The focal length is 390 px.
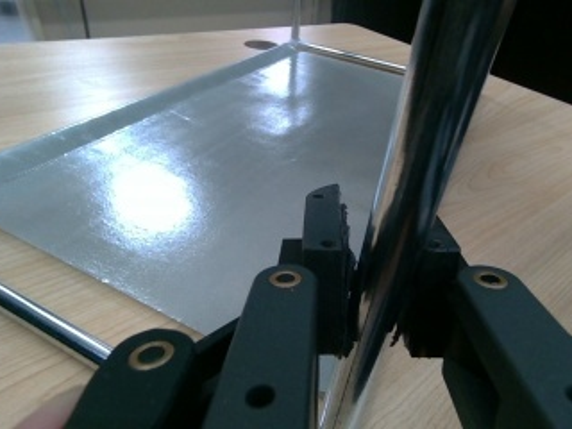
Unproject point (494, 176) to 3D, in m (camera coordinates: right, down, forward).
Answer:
(0.170, -0.031, 0.301)

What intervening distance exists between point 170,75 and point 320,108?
16.8cm

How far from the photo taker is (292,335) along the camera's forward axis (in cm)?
6.0

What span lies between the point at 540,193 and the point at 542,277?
0.103m

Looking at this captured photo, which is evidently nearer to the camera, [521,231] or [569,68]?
[521,231]

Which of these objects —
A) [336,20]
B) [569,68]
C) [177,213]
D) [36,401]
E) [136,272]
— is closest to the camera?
[36,401]

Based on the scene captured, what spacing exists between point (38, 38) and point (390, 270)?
5.791ft

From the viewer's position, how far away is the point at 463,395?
0.222 feet

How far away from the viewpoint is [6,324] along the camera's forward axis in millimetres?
177

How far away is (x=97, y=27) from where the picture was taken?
145.9cm

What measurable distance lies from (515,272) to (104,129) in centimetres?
31.4

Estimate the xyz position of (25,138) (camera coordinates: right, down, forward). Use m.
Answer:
(-0.190, -0.056, 0.303)

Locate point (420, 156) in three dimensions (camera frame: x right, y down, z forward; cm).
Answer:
(2.2, -0.9, 6.1)

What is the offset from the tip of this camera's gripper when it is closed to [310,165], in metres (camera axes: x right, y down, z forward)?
(-0.001, -0.045, 0.187)

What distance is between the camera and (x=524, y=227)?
24.8 centimetres

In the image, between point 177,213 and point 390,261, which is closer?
point 390,261

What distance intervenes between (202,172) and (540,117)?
38.4 centimetres

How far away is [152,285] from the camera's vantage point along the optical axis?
0.198 meters

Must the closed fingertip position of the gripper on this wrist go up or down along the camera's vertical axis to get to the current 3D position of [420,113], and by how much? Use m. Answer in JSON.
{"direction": "up", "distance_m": 0.023}

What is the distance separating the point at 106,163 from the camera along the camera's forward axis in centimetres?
28.2

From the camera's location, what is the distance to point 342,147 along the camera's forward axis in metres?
0.326

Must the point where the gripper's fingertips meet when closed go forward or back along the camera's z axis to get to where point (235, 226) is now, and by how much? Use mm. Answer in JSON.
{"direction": "forward", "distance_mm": 124}

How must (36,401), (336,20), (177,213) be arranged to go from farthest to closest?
1. (336,20)
2. (177,213)
3. (36,401)

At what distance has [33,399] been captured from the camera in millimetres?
151

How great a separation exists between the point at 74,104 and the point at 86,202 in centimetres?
15.5

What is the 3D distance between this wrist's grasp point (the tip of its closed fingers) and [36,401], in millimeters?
133

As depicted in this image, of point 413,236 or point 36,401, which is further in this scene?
point 36,401
